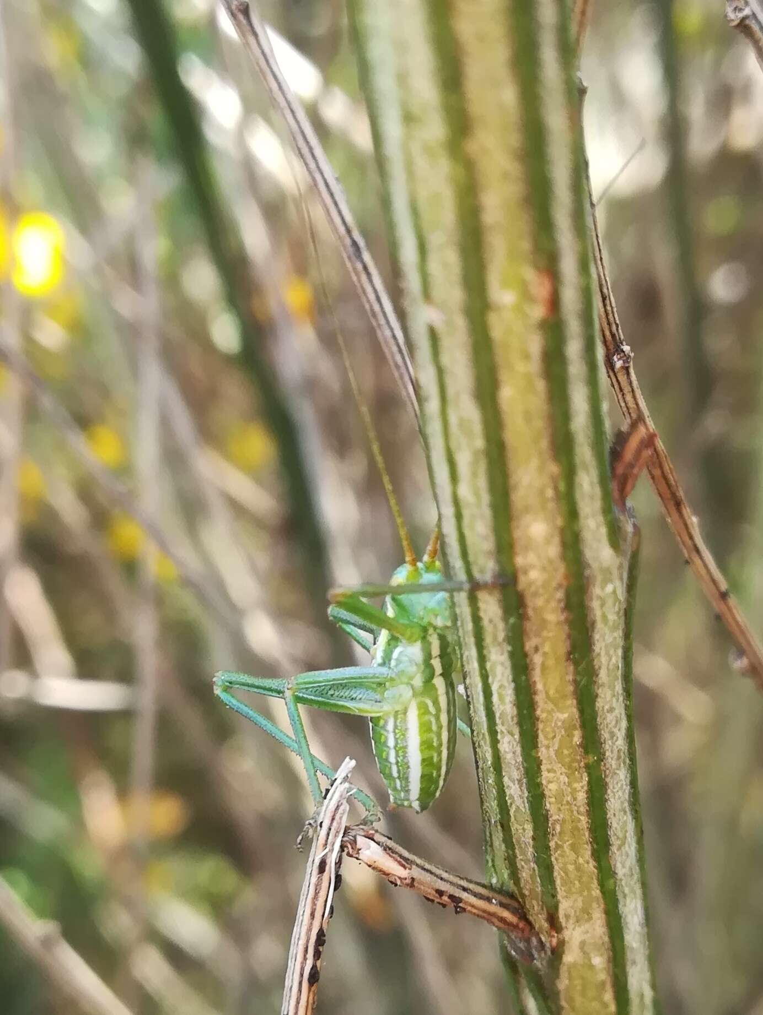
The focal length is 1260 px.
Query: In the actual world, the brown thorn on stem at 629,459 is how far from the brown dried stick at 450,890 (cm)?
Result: Close to 4.0 centimetres.
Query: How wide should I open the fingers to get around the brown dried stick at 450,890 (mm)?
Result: I'd estimate 3 millimetres.
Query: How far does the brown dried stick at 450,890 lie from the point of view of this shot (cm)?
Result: Close to 10.7 centimetres.
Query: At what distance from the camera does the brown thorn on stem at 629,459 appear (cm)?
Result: Somewhere near 9.7 centimetres.
